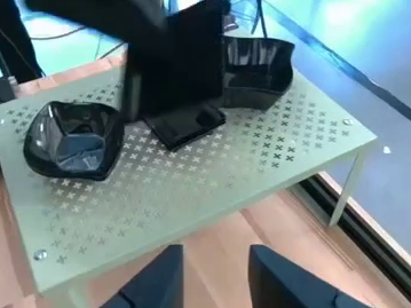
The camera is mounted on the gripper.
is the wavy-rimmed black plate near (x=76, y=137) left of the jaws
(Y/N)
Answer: Y
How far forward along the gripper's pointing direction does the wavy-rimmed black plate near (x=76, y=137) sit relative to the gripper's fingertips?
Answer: Around 9.0in
